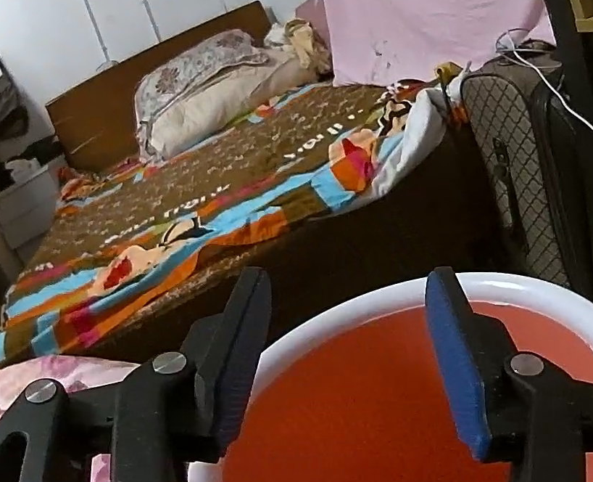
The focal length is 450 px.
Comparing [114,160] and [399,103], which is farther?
[114,160]

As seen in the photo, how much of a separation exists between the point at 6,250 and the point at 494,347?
2400 millimetres

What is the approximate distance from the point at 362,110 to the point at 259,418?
98.1 centimetres

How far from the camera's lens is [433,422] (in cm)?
36.6

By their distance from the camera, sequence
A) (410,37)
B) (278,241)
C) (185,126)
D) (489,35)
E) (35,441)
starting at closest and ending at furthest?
(35,441)
(278,241)
(489,35)
(410,37)
(185,126)

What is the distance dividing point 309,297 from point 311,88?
1390 millimetres

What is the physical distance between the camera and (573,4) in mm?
409

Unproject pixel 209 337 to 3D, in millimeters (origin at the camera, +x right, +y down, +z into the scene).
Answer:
(-20, 23, 102)

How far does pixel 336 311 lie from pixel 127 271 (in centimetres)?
64.1

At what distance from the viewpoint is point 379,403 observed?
0.36 m

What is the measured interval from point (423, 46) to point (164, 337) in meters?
1.12

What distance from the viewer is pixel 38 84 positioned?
2.22 metres

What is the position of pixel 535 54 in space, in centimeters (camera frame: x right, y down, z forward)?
(40.5, -30.5, 63.1)

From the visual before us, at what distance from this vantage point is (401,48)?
1351 mm

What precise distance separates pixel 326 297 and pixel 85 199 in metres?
1.57

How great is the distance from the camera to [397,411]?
362 millimetres

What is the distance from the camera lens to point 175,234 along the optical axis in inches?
38.08

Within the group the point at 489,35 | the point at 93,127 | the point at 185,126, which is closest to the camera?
the point at 489,35

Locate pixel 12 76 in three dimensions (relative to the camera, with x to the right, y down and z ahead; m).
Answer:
(-1.733, -0.882, 2.150)

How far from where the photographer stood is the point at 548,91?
0.56 meters

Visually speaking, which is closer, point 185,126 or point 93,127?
point 185,126

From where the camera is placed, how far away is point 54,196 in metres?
2.02

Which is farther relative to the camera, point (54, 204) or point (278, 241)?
point (54, 204)
